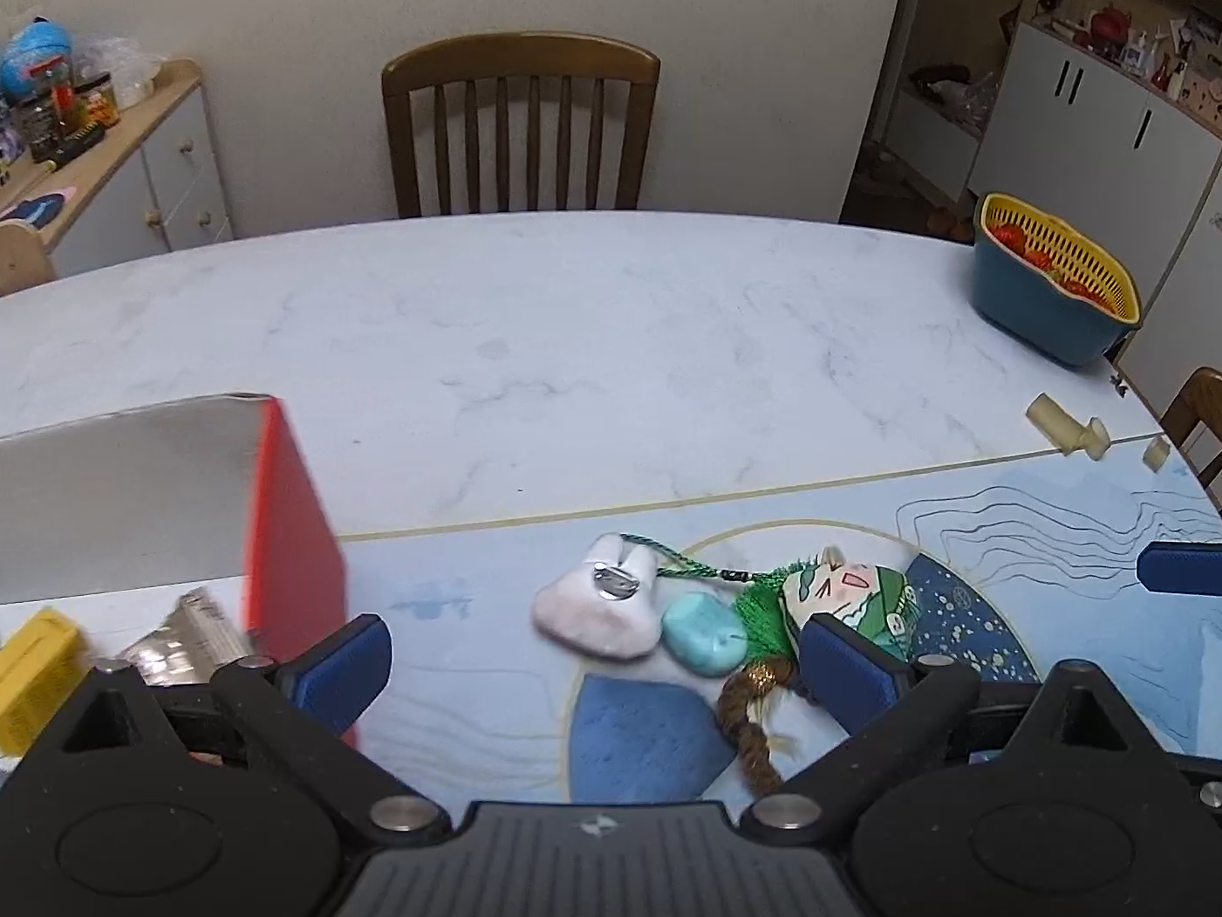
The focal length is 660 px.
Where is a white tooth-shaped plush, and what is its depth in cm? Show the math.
Pixel: (600, 612)
Edges: (560, 577), (660, 616)
Size in the image = √((660 − 560)² + (616 − 577)²) = 107 px
True size ≈ 4.5 cm
Depth = focal length × true size / size in the image = 660 × 4.5 / 107 = 27.8 cm
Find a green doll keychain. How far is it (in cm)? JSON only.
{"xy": [844, 591], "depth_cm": 25.6}
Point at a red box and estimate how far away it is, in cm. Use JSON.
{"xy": [295, 530], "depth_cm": 21.0}
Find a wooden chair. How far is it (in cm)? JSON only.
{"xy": [522, 55], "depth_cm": 89.5}
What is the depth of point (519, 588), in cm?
29.3
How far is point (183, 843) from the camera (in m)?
0.046
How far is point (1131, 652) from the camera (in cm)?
28.1
